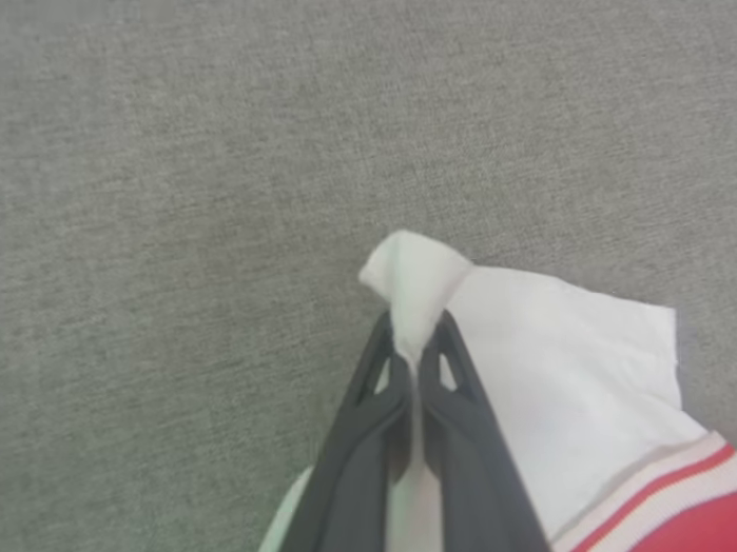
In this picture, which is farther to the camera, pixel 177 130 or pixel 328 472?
pixel 177 130

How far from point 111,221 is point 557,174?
13.5 cm

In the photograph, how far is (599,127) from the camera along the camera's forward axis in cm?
17.2

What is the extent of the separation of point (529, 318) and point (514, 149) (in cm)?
5.7

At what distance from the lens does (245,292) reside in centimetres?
15.2

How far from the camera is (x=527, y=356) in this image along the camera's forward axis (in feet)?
0.48

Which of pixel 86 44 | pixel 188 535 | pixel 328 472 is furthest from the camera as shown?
pixel 86 44

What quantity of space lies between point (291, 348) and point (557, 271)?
0.09 m

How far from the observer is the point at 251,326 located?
0.15 meters

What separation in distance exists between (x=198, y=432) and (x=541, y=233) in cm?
11.7

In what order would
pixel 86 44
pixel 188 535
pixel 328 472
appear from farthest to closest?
pixel 86 44
pixel 188 535
pixel 328 472

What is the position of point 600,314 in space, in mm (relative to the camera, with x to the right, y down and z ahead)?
(73, 12, 156)

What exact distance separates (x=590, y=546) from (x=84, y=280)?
0.522 feet

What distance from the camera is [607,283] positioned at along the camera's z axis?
0.532 ft

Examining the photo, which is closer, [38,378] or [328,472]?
[328,472]

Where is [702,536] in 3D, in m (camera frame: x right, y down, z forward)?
(0.104, 0.082, 0.146)

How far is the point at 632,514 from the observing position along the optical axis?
14.3 centimetres

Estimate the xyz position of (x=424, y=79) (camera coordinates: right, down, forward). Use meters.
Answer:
(0.018, -0.065, 0.169)

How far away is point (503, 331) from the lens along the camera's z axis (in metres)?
0.15

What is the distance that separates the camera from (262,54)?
166mm

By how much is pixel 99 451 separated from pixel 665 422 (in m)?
0.16

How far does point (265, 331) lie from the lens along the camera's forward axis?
0.494 feet

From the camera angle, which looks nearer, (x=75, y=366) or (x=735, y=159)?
(x=75, y=366)
